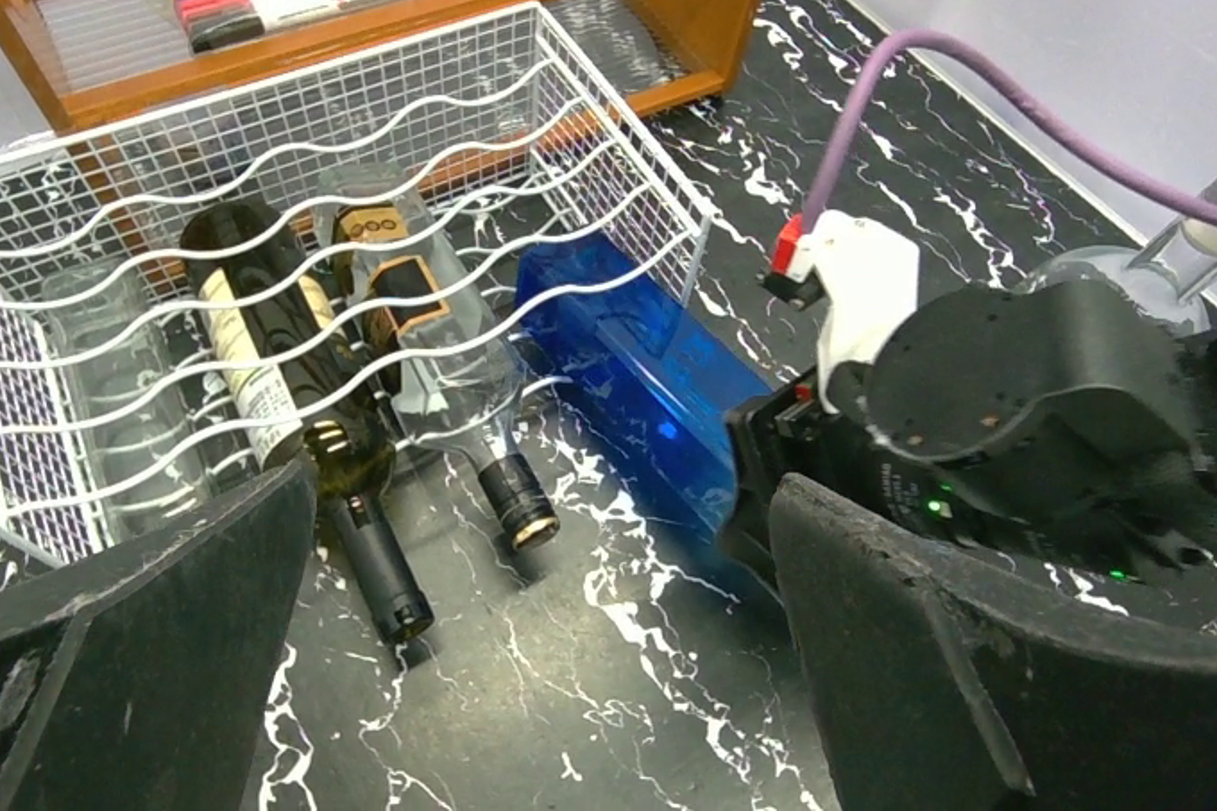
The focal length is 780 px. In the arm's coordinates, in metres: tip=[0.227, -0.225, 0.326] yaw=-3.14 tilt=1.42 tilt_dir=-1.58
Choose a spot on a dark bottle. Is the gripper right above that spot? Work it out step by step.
Dark bottle: at (267, 346)
Spot straight below the gripper: (503, 720)
Gap right in the picture ≈ -0.140 m
Gap up in the picture ≈ 0.182 m
Picture right, in the arm's axes = (cos(yaw), sin(yaw)) = (cos(-3.14), sin(-3.14)) = (-1.000, -0.002)
Picture up, in the arm's axes = (-sin(yaw), cos(yaw)) = (0.002, -1.000)
Move = gap right × picture right + gap up × picture up = -0.140 × (-1.000, -0.002) + 0.182 × (0.002, -1.000) = (0.140, -0.182) m
Goal = tip + move = (0.227, -0.225) + (0.140, -0.182) = (0.367, -0.407) m
Distance to move = √(0.140² + (-0.182)²) = 0.230 m
Lined up (within 0.02 m)? 0.230 ≥ 0.02, so no
